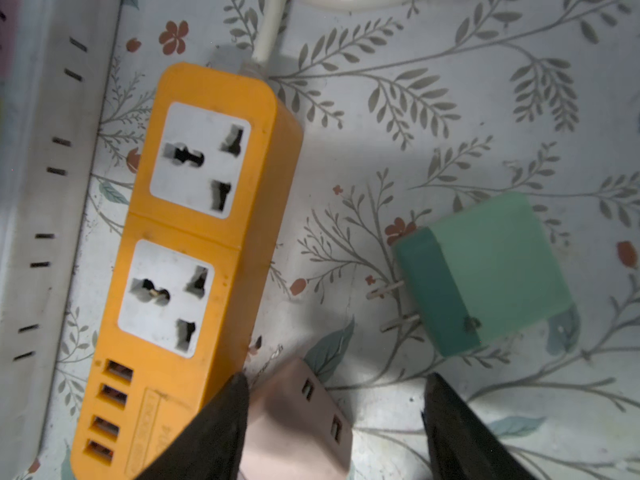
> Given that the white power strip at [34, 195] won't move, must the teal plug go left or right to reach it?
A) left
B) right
A) left
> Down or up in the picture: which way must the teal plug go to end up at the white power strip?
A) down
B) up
B) up
